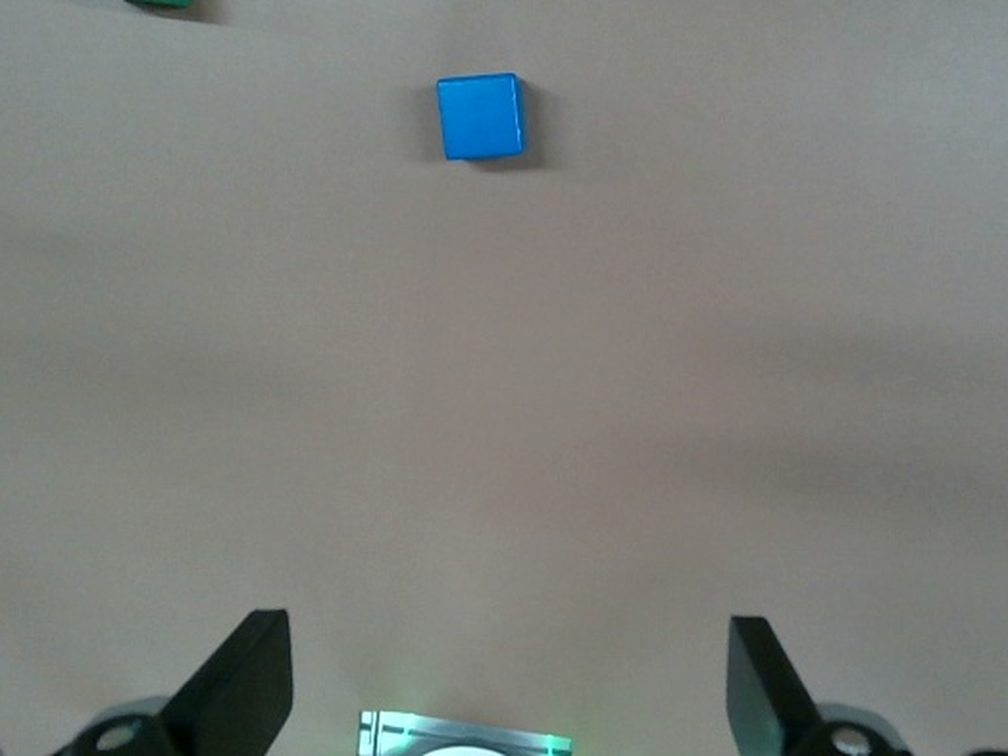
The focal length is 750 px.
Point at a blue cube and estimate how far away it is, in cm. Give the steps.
Location: (478, 106)
Edge pixels: (478, 76), (486, 159)
Size in the image = sqrt((486 - 478)**2 + (159 - 76)**2) = 83 px
Physical size ~ 5.0 cm
Distance from the camera = focal length * physical size / size in the image = 750 * 5.0 / 83 = 45.2 cm
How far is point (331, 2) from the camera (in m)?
0.495
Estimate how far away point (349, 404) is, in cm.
58.4
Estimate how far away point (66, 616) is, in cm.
65.2
